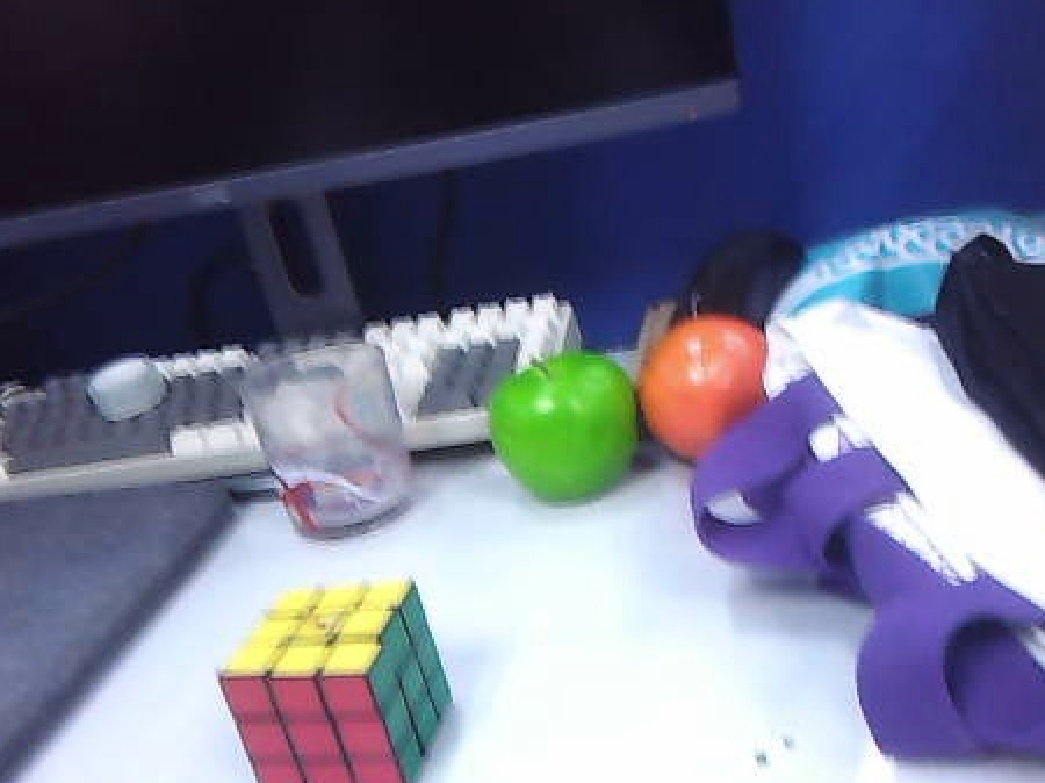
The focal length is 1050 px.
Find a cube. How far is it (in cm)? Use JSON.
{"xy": [333, 684], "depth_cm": 35.2}
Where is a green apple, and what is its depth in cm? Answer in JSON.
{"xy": [565, 435], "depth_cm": 52.7}
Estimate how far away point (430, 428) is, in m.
0.61
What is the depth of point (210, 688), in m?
0.46
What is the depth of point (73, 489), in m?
0.67
